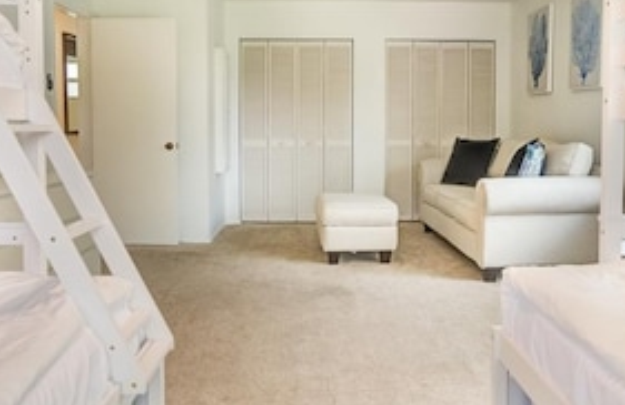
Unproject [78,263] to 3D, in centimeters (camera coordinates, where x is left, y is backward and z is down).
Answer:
(58, -140, 14)

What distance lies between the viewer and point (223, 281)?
3.69 m

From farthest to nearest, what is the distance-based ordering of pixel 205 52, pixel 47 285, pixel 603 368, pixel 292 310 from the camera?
1. pixel 205 52
2. pixel 292 310
3. pixel 47 285
4. pixel 603 368

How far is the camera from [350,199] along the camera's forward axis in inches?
166

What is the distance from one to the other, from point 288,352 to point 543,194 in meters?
2.00

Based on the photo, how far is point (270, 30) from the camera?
5.42m

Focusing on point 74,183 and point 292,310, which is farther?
point 292,310

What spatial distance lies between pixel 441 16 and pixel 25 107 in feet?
15.3

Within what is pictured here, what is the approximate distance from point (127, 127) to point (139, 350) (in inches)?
132

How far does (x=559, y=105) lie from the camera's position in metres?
4.44

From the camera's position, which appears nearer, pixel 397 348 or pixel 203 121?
pixel 397 348

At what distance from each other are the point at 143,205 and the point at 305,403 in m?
3.15

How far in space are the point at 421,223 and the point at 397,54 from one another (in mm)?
1761

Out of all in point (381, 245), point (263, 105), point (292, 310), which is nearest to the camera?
point (292, 310)

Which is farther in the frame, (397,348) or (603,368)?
(397,348)

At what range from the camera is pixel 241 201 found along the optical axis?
18.7 feet

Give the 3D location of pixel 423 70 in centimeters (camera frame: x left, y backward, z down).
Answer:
(-117, -550, -140)

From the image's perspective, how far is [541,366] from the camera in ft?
4.82

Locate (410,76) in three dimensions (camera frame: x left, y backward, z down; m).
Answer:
(-1.03, -5.50, -1.33)

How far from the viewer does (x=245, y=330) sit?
9.27 feet

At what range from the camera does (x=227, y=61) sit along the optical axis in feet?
17.7

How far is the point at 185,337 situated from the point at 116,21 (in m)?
3.02

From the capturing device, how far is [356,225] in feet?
13.0
